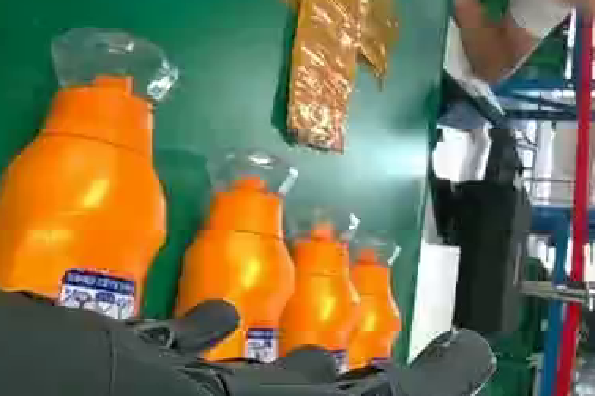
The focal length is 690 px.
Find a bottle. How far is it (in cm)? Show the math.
Location: (74, 227)
Edge pixels: (22, 149), (159, 187)
Span in the image = sqrt((159 - 22)**2 + (187 - 149)**2) = 142 px
Actual span ~ 6.7 cm
Depth = focal length * actual span / span in the image = 690 * 6.7 / 142 = 32.6 cm
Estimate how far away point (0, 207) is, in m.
0.31
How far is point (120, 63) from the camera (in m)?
0.34
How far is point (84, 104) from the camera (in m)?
0.33
